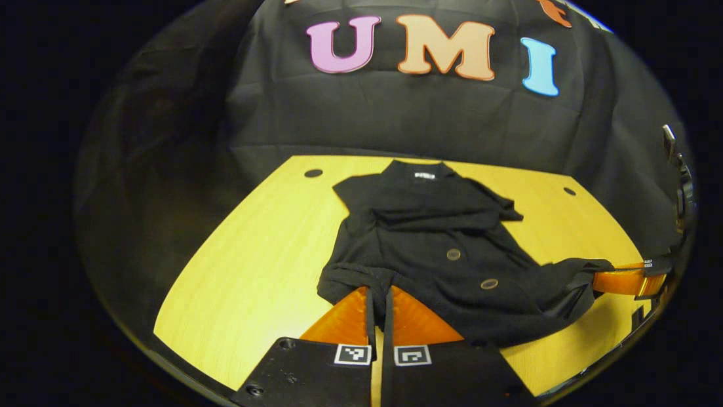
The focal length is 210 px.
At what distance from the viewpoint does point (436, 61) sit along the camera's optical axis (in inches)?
20.09

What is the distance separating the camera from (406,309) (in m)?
0.114

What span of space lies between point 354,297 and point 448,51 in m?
0.788

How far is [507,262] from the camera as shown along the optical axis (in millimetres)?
244

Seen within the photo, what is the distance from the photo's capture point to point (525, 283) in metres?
0.198

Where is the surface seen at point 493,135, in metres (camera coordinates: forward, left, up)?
(0.588, -0.461, 0.276)

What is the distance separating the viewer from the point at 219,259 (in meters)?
0.305

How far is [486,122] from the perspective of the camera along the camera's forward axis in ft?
1.885

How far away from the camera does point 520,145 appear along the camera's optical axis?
0.555 metres

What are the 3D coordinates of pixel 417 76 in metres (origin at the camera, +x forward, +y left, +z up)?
(0.572, -0.181, 0.500)

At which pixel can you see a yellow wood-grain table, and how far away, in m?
(252, 271), 0.285 m

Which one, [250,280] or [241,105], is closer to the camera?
[250,280]

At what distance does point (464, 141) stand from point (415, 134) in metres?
0.185

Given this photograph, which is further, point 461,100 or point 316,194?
point 461,100

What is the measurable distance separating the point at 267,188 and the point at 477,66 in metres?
0.784

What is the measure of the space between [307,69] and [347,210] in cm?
68.0

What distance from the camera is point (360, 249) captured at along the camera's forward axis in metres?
0.292

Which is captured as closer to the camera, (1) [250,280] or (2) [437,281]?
(2) [437,281]
